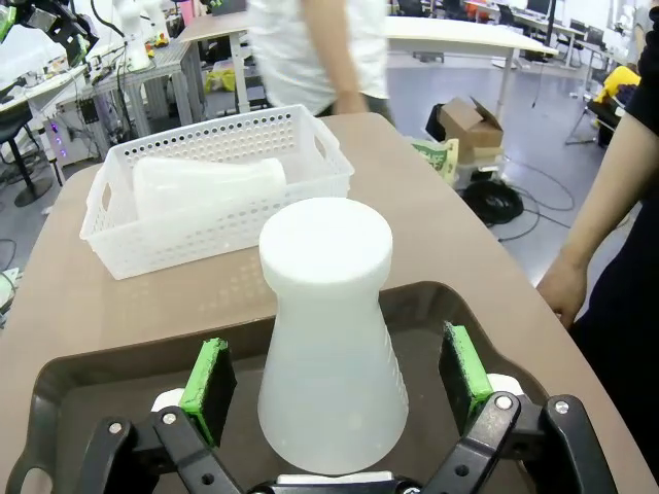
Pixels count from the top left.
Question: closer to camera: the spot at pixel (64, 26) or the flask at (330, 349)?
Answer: The flask at (330, 349).

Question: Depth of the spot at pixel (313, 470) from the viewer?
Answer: 0.210 m.

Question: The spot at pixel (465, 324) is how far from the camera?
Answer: 0.296 m.

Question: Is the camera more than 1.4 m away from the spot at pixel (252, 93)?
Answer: Yep.

